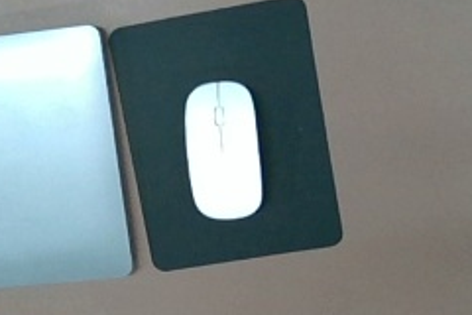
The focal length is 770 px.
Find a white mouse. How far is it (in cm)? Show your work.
Position in the image: (223, 138)
Edges: (217, 81), (228, 218)
Size in the image = sqrt((228 - 217)^2 + (218 - 81)^2) = 137 px
Real size ≈ 11.1 cm
Depth = focal length * real size / size in the image = 770 * 11.1 / 137 = 62.4 cm
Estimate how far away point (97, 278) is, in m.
0.655
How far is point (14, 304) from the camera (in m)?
0.666
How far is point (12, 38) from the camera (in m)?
0.620
